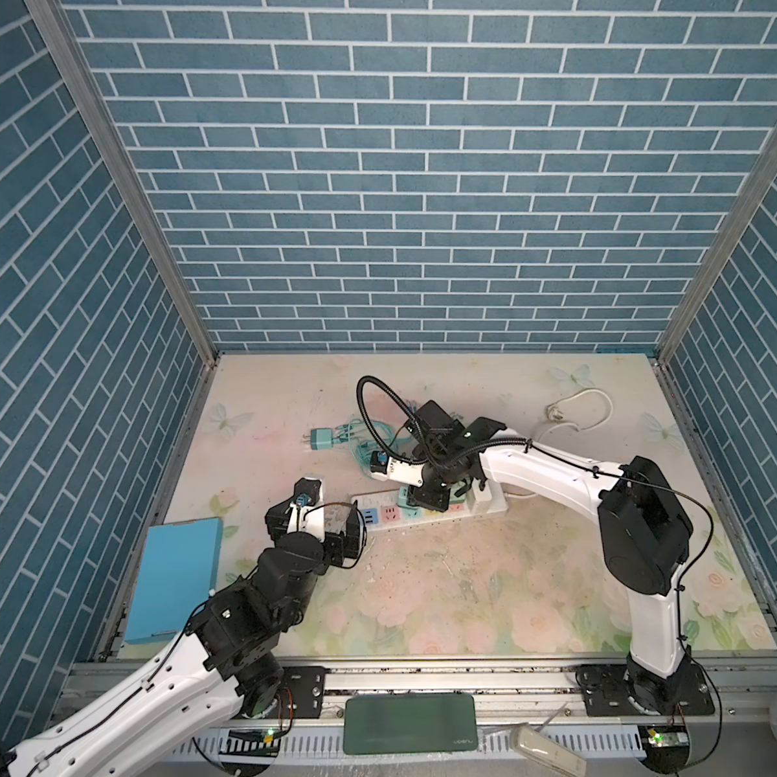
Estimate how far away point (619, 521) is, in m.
0.491
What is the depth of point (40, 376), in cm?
70.8
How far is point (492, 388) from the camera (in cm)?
117.7
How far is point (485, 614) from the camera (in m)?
0.833
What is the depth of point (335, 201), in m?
0.961
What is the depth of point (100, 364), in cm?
84.1
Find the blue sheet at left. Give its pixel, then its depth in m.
(177, 570), 0.850 m
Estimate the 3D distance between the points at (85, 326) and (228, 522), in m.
0.435
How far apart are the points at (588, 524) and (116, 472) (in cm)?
90.8
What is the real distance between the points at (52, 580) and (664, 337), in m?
1.379
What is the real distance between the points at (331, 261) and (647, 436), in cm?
81.7
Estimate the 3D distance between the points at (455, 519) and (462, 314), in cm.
51.6
